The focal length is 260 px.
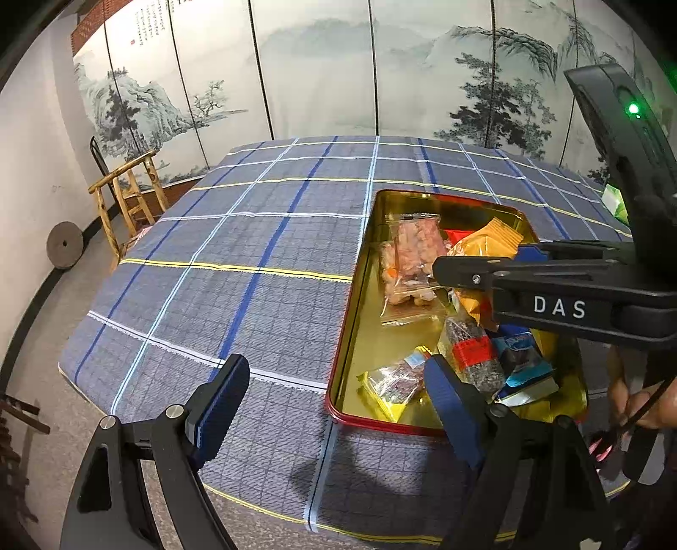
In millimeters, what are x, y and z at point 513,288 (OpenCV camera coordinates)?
(63, 0, 77)

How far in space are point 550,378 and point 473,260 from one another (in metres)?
0.123

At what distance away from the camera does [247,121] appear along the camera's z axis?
1.031 meters

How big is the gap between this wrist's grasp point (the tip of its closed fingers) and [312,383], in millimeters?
68

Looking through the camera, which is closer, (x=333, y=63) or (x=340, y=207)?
(x=340, y=207)

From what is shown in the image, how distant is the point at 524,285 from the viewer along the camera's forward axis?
73mm

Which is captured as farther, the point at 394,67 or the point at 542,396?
the point at 394,67

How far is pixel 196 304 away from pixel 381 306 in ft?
0.614

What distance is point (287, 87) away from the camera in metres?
0.880

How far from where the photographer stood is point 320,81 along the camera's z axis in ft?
2.776

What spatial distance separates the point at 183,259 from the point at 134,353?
0.142m

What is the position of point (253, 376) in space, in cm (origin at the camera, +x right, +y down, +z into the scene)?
(-6.6, 7.0, 19.1)

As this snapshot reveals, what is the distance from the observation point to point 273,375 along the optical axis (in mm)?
190

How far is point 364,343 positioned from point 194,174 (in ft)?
5.322

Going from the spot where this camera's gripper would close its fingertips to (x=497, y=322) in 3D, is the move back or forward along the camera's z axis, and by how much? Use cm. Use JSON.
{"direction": "back", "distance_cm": 4.6}

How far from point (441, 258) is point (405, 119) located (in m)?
1.072

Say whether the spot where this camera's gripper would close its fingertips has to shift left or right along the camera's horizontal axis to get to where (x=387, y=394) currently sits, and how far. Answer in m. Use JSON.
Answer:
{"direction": "right", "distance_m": 0.033}

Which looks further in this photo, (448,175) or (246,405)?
(448,175)

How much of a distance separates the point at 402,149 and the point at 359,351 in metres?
0.471

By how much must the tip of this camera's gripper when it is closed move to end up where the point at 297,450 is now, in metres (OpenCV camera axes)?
(-0.027, 0.076, 0.020)

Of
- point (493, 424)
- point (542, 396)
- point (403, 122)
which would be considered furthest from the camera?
point (403, 122)

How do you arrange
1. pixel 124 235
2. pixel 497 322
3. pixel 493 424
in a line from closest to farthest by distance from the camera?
pixel 493 424 < pixel 497 322 < pixel 124 235

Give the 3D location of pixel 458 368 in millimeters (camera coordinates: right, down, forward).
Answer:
(79, 53, 152)

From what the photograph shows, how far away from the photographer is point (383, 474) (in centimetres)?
13.5

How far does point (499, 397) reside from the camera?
0.143 meters

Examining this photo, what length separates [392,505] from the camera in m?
0.120

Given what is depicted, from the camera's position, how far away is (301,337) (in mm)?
213
